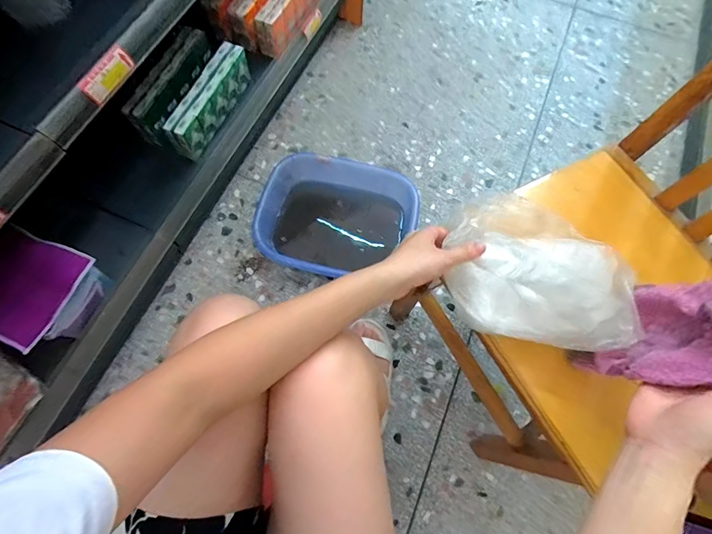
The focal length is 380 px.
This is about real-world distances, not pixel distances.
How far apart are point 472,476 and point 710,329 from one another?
58.9cm

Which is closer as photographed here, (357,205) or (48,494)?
(48,494)

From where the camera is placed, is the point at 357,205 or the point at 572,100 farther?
the point at 572,100

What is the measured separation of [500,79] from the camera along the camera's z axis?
45.58 inches

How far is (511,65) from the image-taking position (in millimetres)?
1182

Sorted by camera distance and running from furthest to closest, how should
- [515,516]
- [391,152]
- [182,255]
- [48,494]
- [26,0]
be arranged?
[391,152]
[182,255]
[515,516]
[26,0]
[48,494]

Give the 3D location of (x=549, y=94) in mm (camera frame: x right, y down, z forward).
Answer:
(584, -521, 1145)

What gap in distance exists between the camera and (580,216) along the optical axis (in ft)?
1.816

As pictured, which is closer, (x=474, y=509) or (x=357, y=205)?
(x=474, y=509)

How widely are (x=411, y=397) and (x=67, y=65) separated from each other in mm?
981

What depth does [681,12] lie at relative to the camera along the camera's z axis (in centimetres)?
128.7

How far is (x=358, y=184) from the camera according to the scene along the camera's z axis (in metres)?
0.958

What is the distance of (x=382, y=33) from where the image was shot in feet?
4.063

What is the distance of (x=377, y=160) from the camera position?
1057mm

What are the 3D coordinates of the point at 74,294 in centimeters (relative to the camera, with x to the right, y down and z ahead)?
(-48.9, 4.7, 67.3)

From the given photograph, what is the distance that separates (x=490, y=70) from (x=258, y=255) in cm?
90.0

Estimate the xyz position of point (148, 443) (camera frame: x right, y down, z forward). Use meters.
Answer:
(-0.148, 0.126, 0.276)

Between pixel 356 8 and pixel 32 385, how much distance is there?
1267mm

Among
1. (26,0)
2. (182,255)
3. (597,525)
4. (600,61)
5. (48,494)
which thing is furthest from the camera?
(600,61)

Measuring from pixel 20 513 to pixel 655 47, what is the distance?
174.1 cm

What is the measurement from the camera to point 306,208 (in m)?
0.935

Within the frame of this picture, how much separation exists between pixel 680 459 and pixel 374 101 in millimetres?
1058

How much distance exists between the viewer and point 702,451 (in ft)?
0.992
